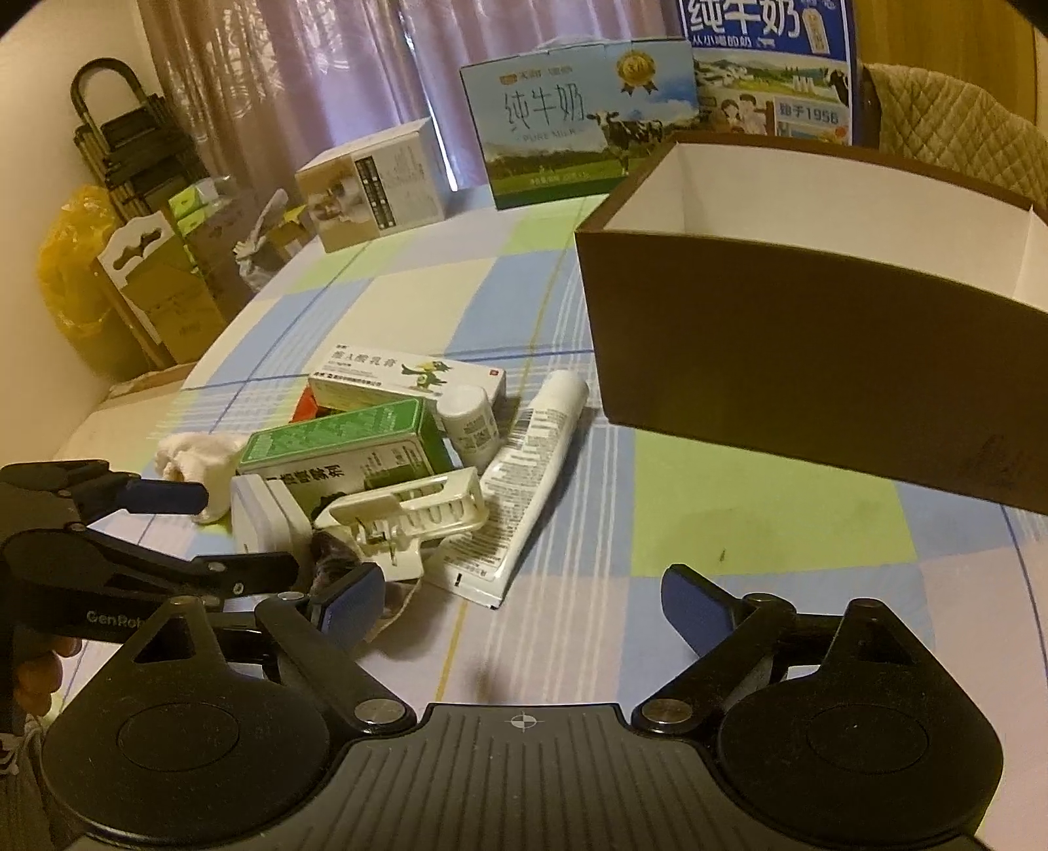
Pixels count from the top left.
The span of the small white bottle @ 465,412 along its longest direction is 4.7 centimeters.
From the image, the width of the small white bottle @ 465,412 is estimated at 2.6 centimeters.
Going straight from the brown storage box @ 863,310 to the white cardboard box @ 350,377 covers 28.6 centimeters.
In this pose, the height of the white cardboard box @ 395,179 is 13.4 centimeters.
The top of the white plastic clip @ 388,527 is 5.1 centimeters above the table.
